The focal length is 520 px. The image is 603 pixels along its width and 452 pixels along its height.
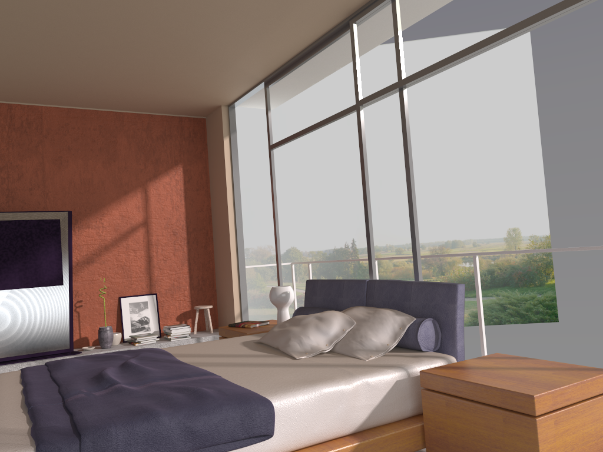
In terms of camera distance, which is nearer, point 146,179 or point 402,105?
point 402,105

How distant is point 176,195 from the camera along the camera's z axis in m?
6.88

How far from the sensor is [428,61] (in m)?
23.1

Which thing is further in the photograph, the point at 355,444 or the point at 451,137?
the point at 451,137

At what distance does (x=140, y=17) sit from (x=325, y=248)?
19.5m

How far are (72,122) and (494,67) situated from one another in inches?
807

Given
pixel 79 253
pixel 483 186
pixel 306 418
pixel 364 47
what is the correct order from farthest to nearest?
1. pixel 483 186
2. pixel 79 253
3. pixel 364 47
4. pixel 306 418

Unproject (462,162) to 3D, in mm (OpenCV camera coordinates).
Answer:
(6980, -2744, 22634)

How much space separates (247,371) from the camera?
2.76 m

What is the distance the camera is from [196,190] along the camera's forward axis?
7024 millimetres

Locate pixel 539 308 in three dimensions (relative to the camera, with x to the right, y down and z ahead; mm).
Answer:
(9967, 3462, 21852)

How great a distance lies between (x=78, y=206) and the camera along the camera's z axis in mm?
6261

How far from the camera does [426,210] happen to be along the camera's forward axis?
22.8 metres

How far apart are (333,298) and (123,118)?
13.5 ft

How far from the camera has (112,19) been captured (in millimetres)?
4182

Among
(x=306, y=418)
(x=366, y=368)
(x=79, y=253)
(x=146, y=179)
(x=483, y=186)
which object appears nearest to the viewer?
(x=306, y=418)

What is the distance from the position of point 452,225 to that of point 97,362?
20901 millimetres

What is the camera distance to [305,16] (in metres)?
4.37

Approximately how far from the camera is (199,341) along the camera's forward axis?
6271 mm

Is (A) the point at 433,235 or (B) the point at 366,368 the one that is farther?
(A) the point at 433,235

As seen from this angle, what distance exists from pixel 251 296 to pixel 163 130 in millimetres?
17546

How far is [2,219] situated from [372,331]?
439cm

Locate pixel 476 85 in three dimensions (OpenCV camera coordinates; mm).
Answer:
(7585, -6102, 22688)
